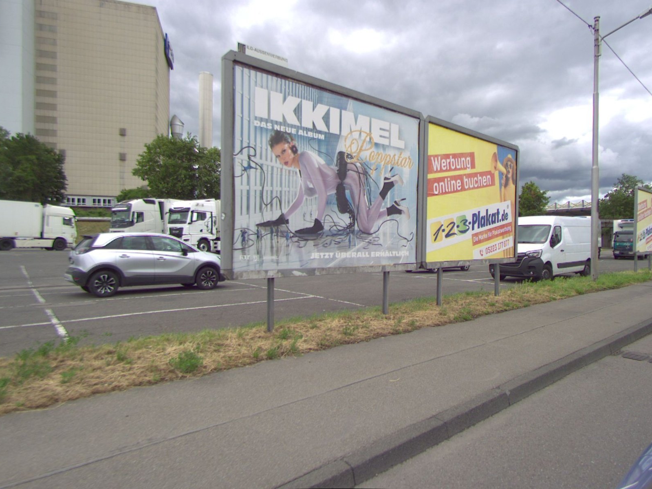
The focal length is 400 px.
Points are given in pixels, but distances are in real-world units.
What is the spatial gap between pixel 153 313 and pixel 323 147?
4496mm

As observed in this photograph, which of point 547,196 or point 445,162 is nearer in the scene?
point 445,162

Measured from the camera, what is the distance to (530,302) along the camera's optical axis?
8.69 meters

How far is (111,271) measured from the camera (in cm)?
1042

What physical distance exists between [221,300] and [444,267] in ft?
16.6

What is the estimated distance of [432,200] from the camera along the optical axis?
7.62 metres

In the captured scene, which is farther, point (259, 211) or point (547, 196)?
point (547, 196)

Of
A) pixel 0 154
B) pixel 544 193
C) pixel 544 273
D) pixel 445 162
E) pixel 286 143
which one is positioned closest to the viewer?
pixel 286 143

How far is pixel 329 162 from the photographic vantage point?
607 cm

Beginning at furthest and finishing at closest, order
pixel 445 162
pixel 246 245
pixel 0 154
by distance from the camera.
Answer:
pixel 0 154 → pixel 445 162 → pixel 246 245

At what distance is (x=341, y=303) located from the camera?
9.13 metres

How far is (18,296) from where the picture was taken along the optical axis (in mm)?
10517

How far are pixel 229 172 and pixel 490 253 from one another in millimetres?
6410

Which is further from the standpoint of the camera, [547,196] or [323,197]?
[547,196]

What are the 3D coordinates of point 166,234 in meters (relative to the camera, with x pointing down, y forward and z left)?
(-0.27, 11.21, 4.35)

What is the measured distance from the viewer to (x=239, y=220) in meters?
5.20

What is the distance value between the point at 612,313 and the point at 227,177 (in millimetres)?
7640

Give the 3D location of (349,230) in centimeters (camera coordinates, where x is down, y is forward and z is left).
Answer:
(-22, 633, -36)

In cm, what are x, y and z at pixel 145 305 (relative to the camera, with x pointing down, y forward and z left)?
(122, 856, 374)

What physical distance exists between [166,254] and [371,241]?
6.73 m

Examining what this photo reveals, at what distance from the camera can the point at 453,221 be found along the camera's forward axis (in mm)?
8014

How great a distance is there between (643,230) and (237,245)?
60.3 ft

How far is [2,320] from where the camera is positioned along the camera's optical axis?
7150 mm
